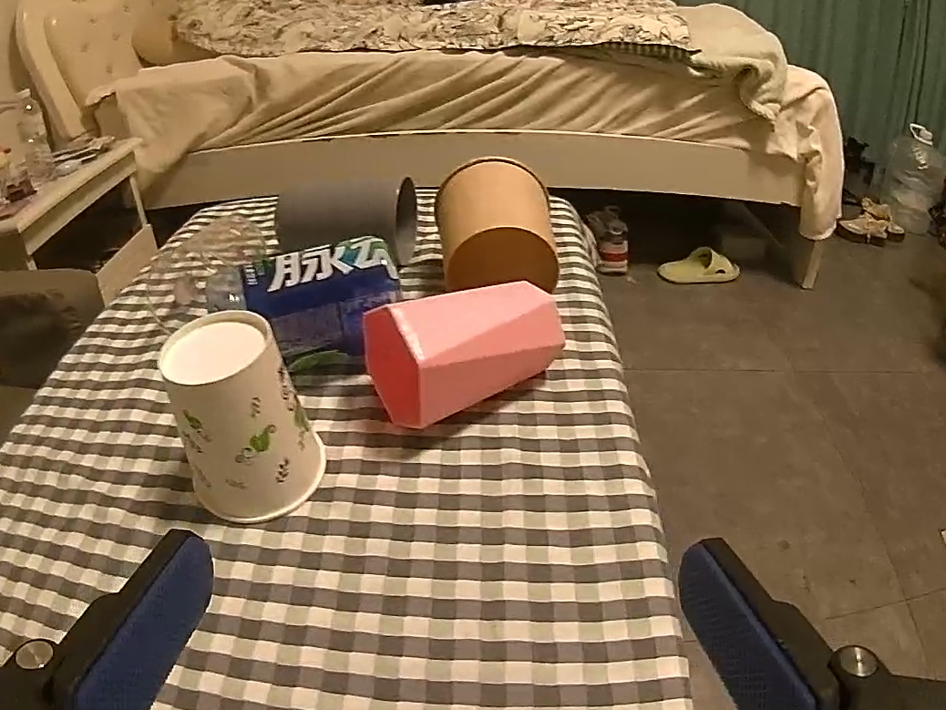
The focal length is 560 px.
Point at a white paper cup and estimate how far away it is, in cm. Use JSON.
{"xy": [253, 447], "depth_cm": 23.5}
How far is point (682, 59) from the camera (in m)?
1.043
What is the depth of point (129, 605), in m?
0.074
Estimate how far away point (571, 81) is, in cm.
113.1
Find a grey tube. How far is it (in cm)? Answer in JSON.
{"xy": [313, 213], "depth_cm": 40.4}
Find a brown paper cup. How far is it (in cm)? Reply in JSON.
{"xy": [491, 209], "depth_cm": 34.4}
